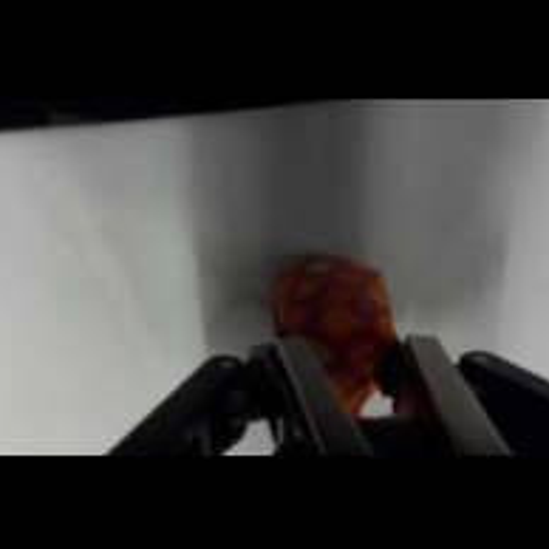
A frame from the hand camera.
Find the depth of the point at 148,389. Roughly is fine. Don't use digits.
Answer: Seven inches.
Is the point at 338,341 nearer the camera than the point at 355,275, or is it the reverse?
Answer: The point at 338,341.
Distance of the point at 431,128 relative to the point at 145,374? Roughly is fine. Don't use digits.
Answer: Seven inches.
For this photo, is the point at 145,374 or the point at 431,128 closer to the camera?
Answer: The point at 431,128.
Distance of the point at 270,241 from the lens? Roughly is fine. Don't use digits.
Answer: Six inches.
